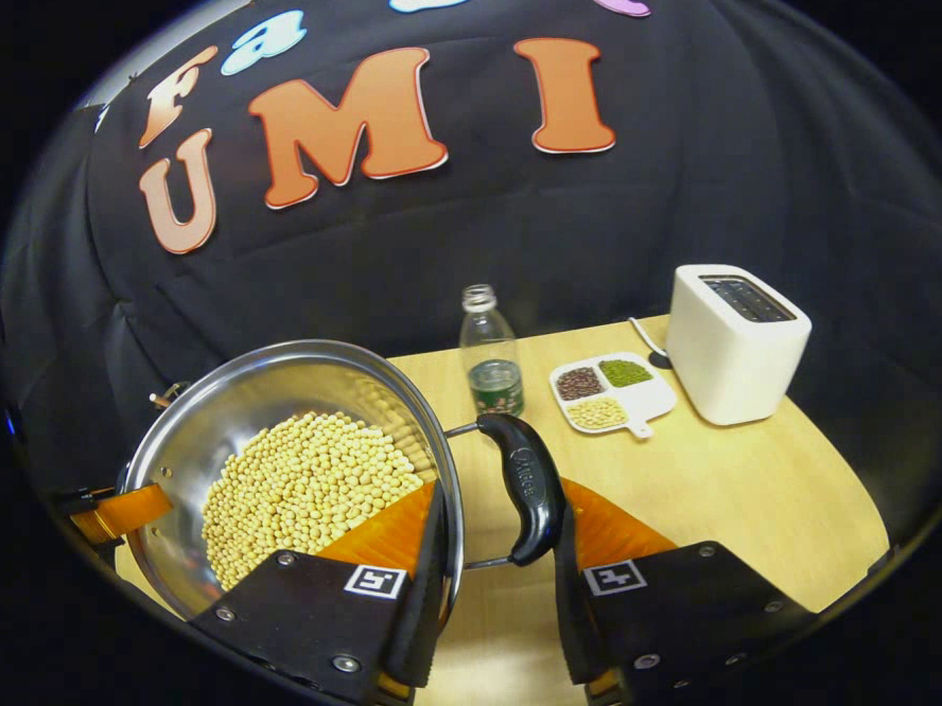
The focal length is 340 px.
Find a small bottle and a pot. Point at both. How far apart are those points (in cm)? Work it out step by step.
Small bottle: at (490, 351), depth ~ 33.6 cm
Pot: at (255, 388), depth ~ 21.8 cm
Gap across the image ~ 18.8 cm
Depth gap = 33.6 - 21.8 = 11.8 cm
Total distance = sqrt(gap across the image**2 + depth gap**2) = sqrt(18.8**2 + 11.8**2) = 22.2 cm
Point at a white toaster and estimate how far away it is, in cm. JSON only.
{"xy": [737, 340], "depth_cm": 29.0}
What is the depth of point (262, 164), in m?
0.454
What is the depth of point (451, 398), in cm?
51.2
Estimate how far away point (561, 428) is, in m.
0.419
